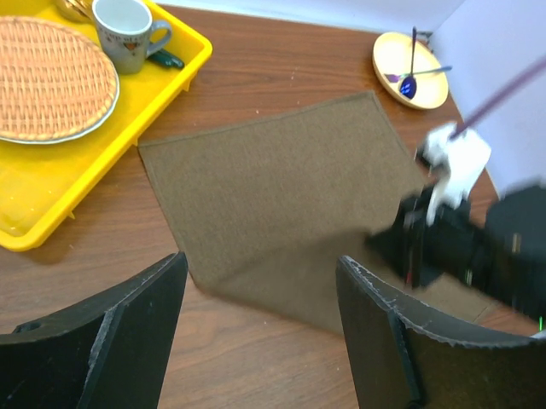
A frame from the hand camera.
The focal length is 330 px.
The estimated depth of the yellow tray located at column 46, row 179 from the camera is 15.6 inches.
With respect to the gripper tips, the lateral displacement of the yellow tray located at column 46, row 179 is 10.6 inches to the left.
